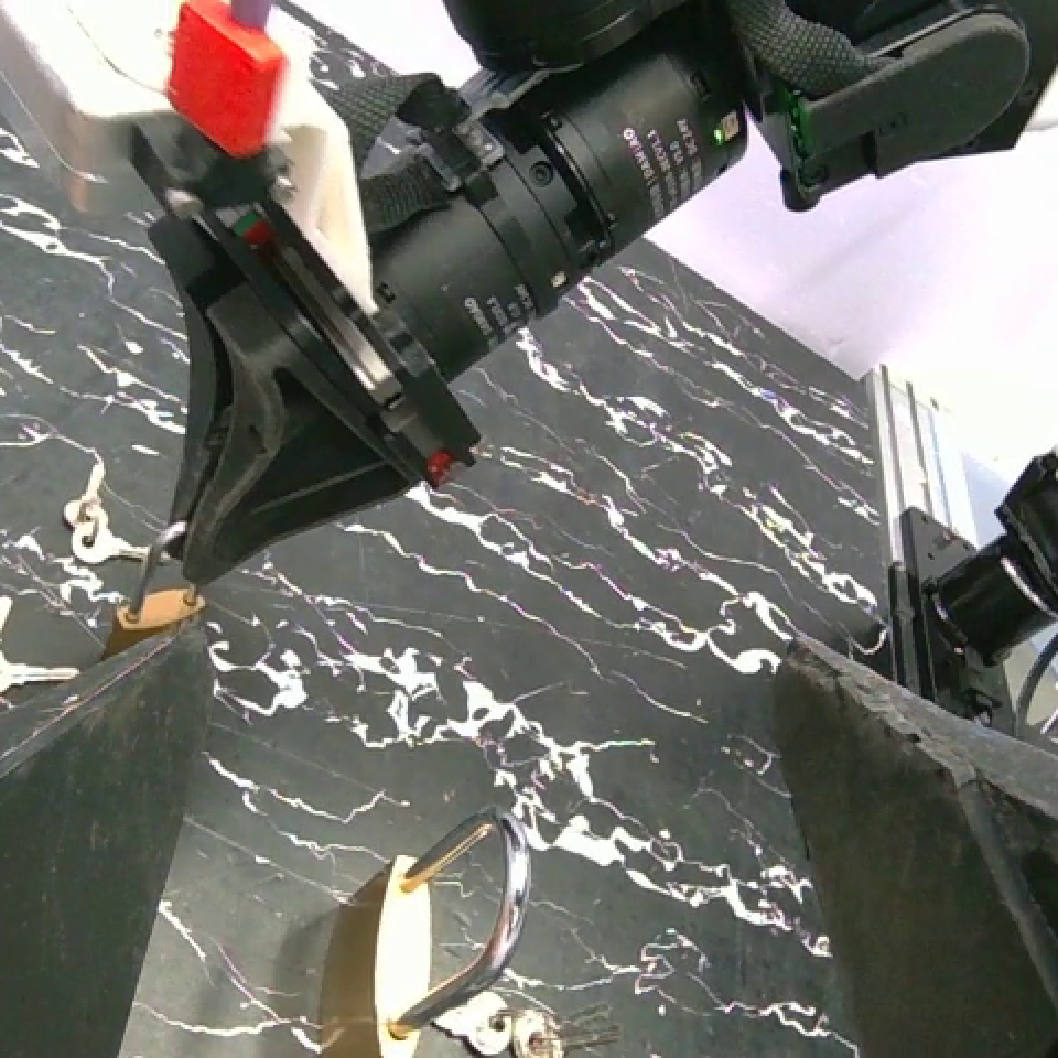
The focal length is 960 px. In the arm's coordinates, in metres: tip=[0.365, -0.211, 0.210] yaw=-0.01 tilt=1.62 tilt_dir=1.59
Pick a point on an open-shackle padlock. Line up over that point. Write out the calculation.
Open-shackle padlock: pixel (375, 1012)
Where the gripper would land: (168, 1002)
Error right in the image ≈ 0.047 m
Error up in the image ≈ -0.007 m
Image right, in the arm's axes = (cos(yaw), sin(yaw)) = (cos(-0.01), sin(-0.01)) = (1.000, -0.010)
Image up, in the arm's axes = (-sin(yaw), cos(yaw)) = (0.010, 1.000)
Move = error right * image right + error up * image up = 0.047 * (1.000, -0.010) + (-0.007) * (0.010, 1.000) = (0.047, -0.007) m
New position = tip + move = (0.365, -0.211) + (0.047, -0.007) = (0.412, -0.218) m
Distance to move = sqrt(0.047^2 + (-0.007)^2) = 0.048 m
Lined up already (within 0.02 m)? 0.048 >= 0.02, so no
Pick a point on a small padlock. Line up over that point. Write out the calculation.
Small padlock: pixel (155, 611)
Where the gripper would land: (168, 1002)
Error right in the image ≈ -0.036 m
Error up in the image ≈ 0.124 m
Image right, in the arm's axes = (cos(yaw), sin(yaw)) = (cos(-0.01), sin(-0.01)) = (1.000, -0.010)
Image up, in the arm's axes = (-sin(yaw), cos(yaw)) = (0.010, 1.000)
Move = error right * image right + error up * image up = -0.036 * (1.000, -0.010) + 0.124 * (0.010, 1.000) = (-0.035, 0.124) m
New position = tip + move = (0.365, -0.211) + (-0.035, 0.124) = (0.330, -0.087) m
Distance to move = sqrt((-0.035)^2 + 0.124^2) = 0.129 m
Lined up already (within 0.02 m)? 0.129 >= 0.02, so no
